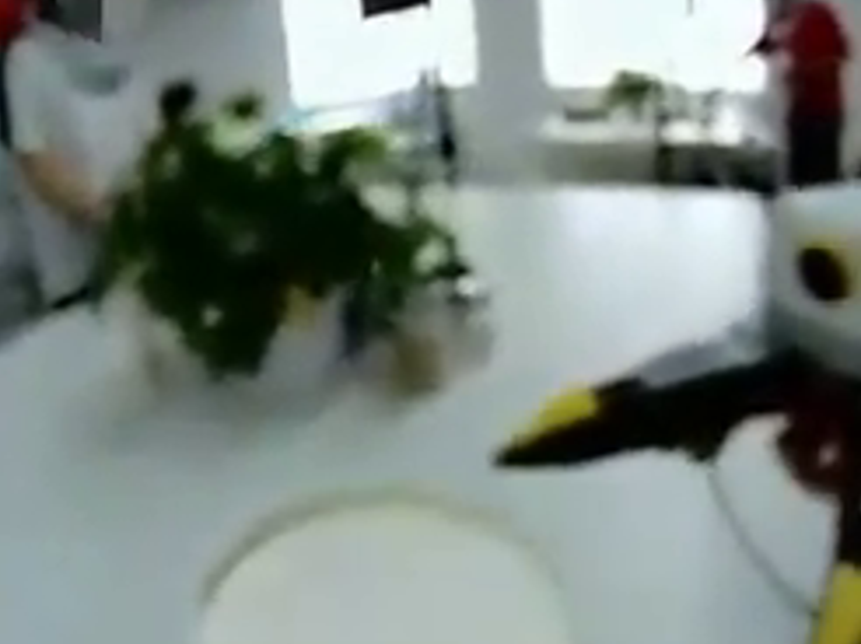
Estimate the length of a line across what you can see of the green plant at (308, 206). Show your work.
True size: about 29.8 cm
Edge pixels: (156, 314), (391, 149)
Size in pixels = sqrt((391 - 156)^2 + (314 - 149)^2) = 287 px
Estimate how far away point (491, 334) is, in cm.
86.8
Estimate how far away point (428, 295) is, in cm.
78.6
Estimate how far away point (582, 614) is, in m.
0.463
